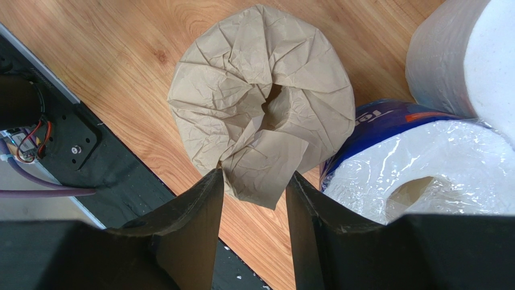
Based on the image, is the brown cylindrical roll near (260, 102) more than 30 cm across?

Nope

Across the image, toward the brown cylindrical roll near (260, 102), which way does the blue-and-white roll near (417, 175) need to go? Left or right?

left

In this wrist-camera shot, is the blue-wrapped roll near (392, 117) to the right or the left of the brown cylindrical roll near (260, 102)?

right

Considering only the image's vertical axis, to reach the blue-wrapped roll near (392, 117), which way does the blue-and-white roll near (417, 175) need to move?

up

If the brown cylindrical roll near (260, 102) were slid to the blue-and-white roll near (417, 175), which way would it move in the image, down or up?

down

